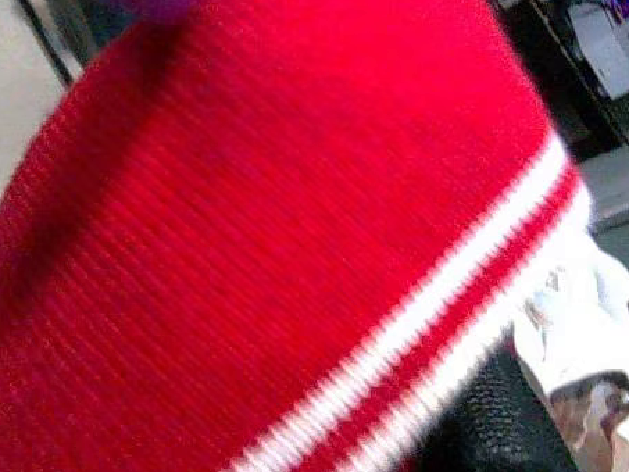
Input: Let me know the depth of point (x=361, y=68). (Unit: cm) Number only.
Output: 4.9
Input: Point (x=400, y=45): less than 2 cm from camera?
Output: No.
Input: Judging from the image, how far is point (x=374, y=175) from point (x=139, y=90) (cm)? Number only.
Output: 2.2
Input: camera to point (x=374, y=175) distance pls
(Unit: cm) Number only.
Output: 4.7
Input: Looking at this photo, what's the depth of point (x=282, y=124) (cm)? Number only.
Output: 4.5
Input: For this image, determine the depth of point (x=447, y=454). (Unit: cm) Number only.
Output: 5.8
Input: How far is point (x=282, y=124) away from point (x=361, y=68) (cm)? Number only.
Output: 0.9
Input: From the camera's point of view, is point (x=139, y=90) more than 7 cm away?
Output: No.
